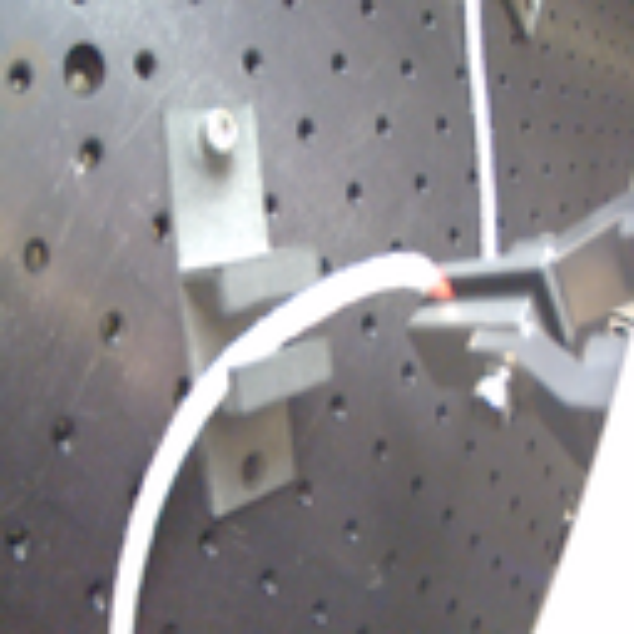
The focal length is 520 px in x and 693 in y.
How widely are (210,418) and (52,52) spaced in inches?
3.41

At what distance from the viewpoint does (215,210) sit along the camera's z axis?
0.143 meters

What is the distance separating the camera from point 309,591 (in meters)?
0.168

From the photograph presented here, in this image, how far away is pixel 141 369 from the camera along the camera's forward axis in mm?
133

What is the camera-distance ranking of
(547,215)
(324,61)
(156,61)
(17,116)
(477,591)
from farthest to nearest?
(547,215)
(477,591)
(324,61)
(156,61)
(17,116)

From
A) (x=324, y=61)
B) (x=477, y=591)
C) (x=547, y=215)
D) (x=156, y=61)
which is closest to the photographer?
(x=156, y=61)

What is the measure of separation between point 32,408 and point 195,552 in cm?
5.6

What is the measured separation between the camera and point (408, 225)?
194 mm

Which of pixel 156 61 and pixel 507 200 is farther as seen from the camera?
pixel 507 200

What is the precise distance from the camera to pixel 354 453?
0.587ft

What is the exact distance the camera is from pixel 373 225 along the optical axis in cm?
18.3

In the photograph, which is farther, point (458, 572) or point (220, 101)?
point (458, 572)

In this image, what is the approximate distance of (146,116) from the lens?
13.2 centimetres

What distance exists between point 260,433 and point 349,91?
93mm

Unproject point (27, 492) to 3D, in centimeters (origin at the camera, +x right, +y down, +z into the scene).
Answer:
(-7.4, 3.2, 11.4)

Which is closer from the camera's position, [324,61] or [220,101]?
[220,101]

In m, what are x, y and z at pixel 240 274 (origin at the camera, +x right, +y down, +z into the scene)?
(-0.019, -0.008, 0.120)

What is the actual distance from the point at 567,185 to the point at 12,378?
0.282 m

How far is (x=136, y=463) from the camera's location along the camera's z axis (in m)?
0.132

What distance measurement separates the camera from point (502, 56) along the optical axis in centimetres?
23.6

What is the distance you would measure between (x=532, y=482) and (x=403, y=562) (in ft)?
0.326

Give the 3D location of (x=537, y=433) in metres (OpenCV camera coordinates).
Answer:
(0.113, 0.044, 0.256)

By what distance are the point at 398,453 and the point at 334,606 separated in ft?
0.162
